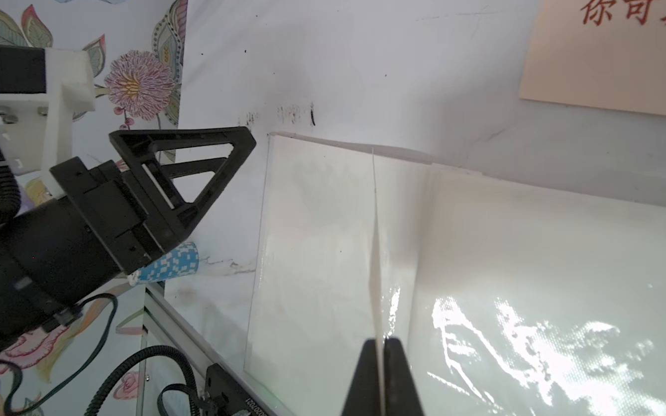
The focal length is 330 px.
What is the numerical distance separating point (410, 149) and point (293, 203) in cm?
13.2

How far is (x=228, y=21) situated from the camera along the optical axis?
397 mm

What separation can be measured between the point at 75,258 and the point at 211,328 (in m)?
0.27

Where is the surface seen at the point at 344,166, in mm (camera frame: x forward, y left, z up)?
(275, -11, 33)

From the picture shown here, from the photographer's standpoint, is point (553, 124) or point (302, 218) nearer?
point (553, 124)

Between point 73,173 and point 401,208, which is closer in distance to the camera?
point 73,173

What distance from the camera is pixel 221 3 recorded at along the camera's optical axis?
16.01 inches

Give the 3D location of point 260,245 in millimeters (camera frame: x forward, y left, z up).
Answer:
(365, 71, -33)

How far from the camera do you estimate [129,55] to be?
1.633ft

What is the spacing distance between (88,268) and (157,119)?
15.59 inches

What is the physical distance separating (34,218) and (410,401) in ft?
0.72

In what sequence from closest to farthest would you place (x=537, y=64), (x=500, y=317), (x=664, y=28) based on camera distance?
(x=664, y=28), (x=537, y=64), (x=500, y=317)

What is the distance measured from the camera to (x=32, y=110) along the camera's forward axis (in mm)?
209

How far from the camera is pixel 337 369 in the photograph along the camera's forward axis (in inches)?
11.58

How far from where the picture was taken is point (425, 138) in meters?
0.23

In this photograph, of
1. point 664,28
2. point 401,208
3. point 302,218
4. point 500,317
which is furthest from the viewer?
point 302,218

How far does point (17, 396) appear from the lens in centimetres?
52.4

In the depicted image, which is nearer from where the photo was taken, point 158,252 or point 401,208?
point 158,252

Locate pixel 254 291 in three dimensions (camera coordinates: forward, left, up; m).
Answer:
(0.377, 0.079, -0.079)

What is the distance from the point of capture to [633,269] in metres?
0.14

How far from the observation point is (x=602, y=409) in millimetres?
160

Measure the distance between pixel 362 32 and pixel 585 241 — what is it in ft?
0.69

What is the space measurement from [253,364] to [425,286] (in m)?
0.23
